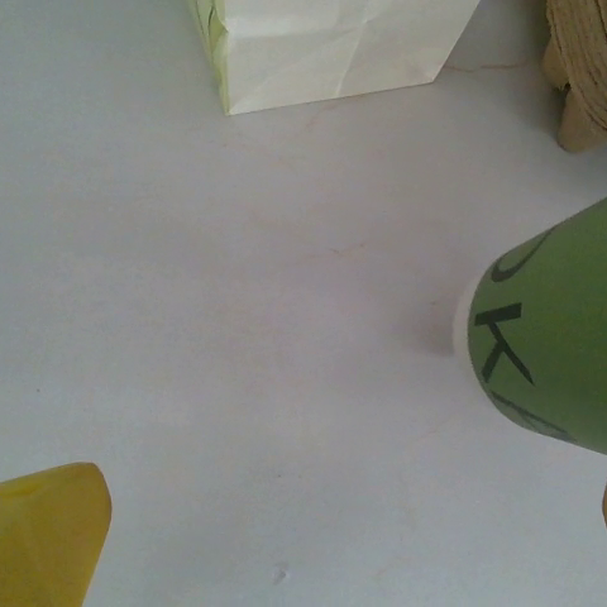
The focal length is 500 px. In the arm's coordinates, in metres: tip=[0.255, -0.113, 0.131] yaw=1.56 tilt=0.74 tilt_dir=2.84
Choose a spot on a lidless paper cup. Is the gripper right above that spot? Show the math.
Lidless paper cup: pixel (587, 342)
Where the gripper would land: (285, 458)
Error right in the picture ≈ 0.057 m
Error up in the picture ≈ 0.030 m
Picture right, in the arm's axes = (cos(yaw), sin(yaw)) = (cos(1.56), sin(1.56)) = (0.011, 1.000)
Picture up, in the arm's axes = (-sin(yaw), cos(yaw)) = (-1.000, 0.011)
Move = error right · picture right + error up · picture up = 0.057 · (0.011, 1.000) + 0.030 · (-1.000, 0.011) = (-0.029, 0.057) m
New position = tip + move = (0.255, -0.113) + (-0.029, 0.057) = (0.226, -0.056) m
Distance to move = √((-0.029)² + 0.057²) = 0.064 m
Lined up (within 0.02 m)? 0.064 ≥ 0.02, so no
